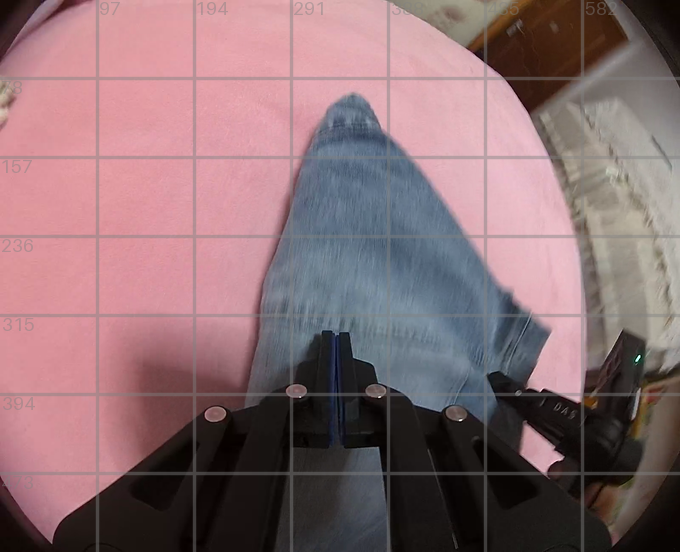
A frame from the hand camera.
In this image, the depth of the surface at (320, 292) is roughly 13.1 cm.
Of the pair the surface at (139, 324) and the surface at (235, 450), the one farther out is the surface at (139, 324).
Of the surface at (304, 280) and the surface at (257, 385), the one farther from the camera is the surface at (304, 280).
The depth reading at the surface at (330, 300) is 13.2 cm.
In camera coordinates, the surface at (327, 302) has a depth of 13.1 cm.
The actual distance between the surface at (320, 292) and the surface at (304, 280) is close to 1.0 cm.
